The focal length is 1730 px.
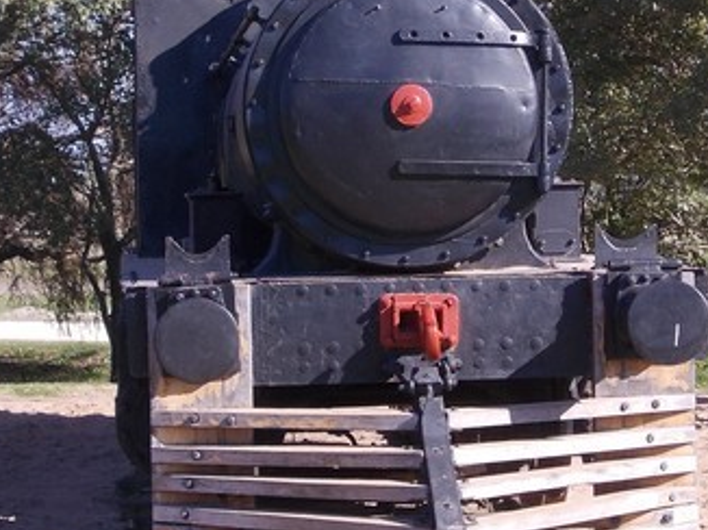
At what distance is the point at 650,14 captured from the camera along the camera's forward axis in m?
14.4

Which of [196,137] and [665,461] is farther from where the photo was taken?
[196,137]

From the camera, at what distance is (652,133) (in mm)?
14506

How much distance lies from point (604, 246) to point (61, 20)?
12.8 meters

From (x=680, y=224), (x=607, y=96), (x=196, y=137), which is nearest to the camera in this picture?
(x=196, y=137)

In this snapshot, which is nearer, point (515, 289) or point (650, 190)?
point (515, 289)

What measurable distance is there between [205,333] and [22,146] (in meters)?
14.2

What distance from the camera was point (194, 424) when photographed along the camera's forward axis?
624 cm

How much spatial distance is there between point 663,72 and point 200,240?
27.8 feet

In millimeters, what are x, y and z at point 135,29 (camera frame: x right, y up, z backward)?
(-1028, 1108, -8093)

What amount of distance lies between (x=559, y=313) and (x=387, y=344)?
70 centimetres

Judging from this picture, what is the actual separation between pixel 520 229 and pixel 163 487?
5.66 ft

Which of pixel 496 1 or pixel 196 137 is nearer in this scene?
pixel 496 1

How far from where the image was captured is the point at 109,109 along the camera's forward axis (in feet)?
62.5

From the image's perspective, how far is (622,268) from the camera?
653 centimetres

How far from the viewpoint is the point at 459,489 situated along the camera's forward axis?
5.92 metres

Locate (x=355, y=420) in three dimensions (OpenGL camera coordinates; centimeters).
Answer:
(0, -56, -628)

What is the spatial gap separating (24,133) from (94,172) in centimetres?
91

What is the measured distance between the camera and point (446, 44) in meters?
6.45

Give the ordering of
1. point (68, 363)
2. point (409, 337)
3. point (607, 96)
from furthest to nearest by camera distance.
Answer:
1. point (68, 363)
2. point (607, 96)
3. point (409, 337)

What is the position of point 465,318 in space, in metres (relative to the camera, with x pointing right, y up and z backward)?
(0.42, -0.20, -6.47)

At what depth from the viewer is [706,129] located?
13567mm

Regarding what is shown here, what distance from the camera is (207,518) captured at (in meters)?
6.28
